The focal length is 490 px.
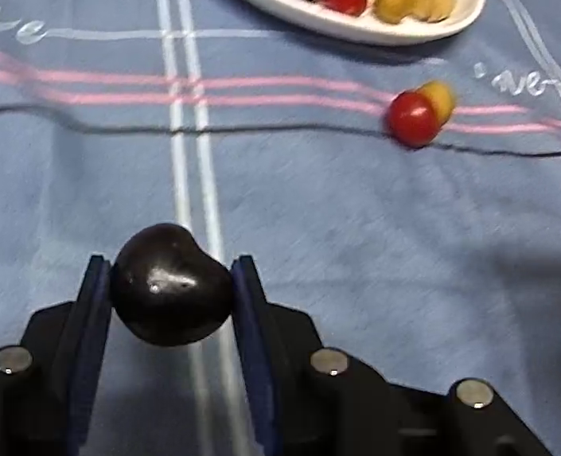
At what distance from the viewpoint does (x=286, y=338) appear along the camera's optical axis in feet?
0.305

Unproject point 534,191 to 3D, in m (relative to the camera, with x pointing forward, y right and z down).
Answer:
(0.295, 0.171, -0.016)

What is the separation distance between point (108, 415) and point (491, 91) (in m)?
0.316

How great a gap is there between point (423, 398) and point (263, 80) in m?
0.223

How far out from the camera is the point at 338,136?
0.270 metres

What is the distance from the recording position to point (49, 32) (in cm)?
24.5

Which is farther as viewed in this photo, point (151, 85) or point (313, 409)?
point (151, 85)

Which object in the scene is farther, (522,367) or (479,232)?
(479,232)

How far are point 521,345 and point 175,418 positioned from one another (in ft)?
0.594

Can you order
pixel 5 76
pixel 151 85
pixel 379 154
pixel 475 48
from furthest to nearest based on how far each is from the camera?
pixel 475 48, pixel 379 154, pixel 151 85, pixel 5 76

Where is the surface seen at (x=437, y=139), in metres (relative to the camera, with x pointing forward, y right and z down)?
(0.291, 0.099, -0.051)

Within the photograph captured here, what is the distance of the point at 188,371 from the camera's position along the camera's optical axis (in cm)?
19.3

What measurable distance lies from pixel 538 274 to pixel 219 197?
0.638ft

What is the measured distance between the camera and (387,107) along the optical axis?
291mm

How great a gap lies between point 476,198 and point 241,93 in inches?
6.03

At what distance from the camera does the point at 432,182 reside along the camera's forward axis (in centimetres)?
27.5

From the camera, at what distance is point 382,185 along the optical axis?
0.868ft

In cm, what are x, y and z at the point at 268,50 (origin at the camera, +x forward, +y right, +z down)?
(28.4, -0.5, -10.7)

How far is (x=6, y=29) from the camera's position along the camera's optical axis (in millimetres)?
232

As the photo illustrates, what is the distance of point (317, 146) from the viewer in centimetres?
26.3

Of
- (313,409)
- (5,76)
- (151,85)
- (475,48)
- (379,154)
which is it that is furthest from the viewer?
(475,48)

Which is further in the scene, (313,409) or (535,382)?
(535,382)

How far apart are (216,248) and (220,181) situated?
3.6 cm
